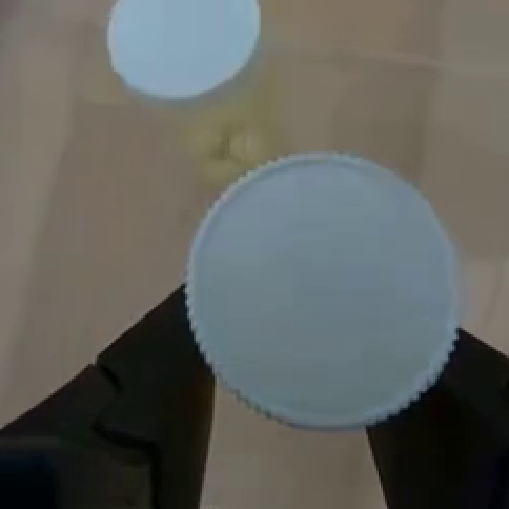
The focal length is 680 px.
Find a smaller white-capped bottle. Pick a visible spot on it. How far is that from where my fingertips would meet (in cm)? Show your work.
Where the fingertips would meet: at (294, 320), depth ~ 11.0 cm
Smaller white-capped bottle: at (181, 26), depth ~ 11.2 cm
Ahead = object depth - fingertip depth = 11.2 - 11.0 = 0.2 cm
Right of the fingertips ~ -1.8 cm
Down from the fingertips ~ -4.8 cm
Straight-line distance = sqrt(ahead**2 + right**2 + down**2) = sqrt(0.2**2 + (-1.8)**2 + (-4.8)**2) = 5.1 cm
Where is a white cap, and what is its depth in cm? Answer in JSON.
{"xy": [322, 289], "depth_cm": 6.5}
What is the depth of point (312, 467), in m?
0.15
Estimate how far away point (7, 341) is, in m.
0.17
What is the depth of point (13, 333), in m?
0.17
